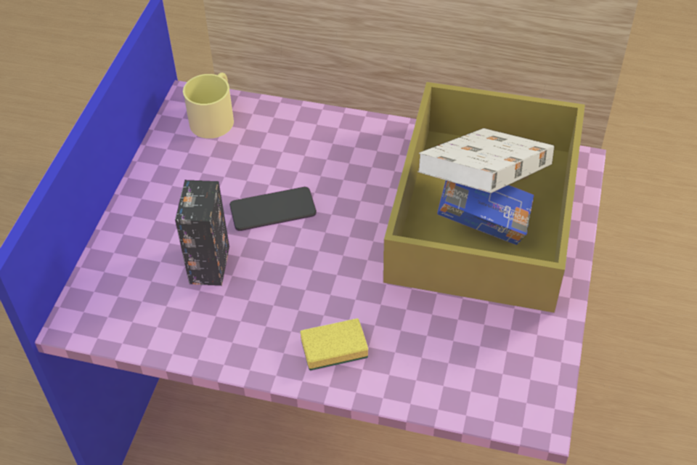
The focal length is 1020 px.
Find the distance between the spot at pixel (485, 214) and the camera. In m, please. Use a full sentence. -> The photo places the spot at pixel (485, 214) at a depth of 1.76 m.
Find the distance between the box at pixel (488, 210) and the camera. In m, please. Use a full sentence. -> The photo places the box at pixel (488, 210) at a depth of 1.77 m.
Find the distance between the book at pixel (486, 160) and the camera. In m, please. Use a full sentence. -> The photo places the book at pixel (486, 160) at a depth of 1.71 m.
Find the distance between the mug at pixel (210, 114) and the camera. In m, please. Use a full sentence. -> The photo places the mug at pixel (210, 114) at a depth of 1.97 m.
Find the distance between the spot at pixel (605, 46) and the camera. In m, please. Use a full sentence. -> The photo places the spot at pixel (605, 46) at a depth of 2.10 m.
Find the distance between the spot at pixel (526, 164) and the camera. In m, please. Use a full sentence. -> The photo places the spot at pixel (526, 164) at a depth of 1.74 m.
